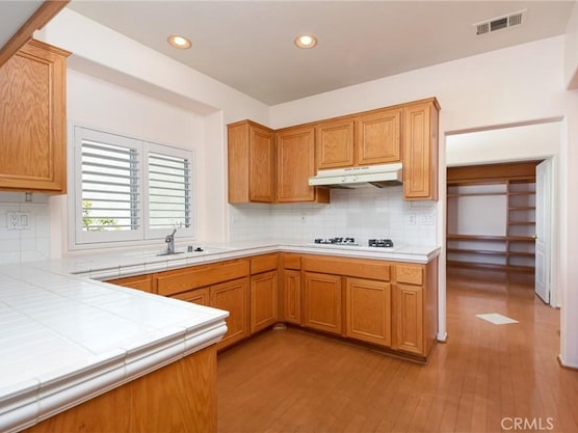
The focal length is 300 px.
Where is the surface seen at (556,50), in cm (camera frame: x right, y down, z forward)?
(223, -139, 245)

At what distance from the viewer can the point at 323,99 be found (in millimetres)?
3666

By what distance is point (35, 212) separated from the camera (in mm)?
2062

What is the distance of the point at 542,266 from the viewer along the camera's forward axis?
4.28 meters

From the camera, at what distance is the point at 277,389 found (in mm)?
2116

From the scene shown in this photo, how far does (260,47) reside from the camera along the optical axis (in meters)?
2.68

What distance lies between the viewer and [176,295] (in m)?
2.22

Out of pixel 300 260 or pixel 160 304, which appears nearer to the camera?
pixel 160 304

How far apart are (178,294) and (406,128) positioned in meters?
2.43

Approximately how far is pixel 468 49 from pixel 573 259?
6.50ft

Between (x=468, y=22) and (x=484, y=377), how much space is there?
2.75m

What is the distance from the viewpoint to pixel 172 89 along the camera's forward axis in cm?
286

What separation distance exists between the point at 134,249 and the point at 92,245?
33cm

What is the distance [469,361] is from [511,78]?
98.5 inches

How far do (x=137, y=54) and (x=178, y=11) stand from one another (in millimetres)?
629

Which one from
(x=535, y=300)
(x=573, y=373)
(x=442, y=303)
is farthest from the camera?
(x=535, y=300)

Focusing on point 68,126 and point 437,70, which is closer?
point 68,126

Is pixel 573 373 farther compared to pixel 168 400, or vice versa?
pixel 573 373

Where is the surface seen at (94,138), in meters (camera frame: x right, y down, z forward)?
(-1.63, -0.65, 2.50)

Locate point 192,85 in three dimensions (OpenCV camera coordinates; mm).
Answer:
(-980, -1336, 3046)

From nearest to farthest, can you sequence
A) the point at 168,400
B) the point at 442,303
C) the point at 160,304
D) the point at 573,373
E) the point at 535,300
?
the point at 168,400
the point at 160,304
the point at 573,373
the point at 442,303
the point at 535,300

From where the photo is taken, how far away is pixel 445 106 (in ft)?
9.51

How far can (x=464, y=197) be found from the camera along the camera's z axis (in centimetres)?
691
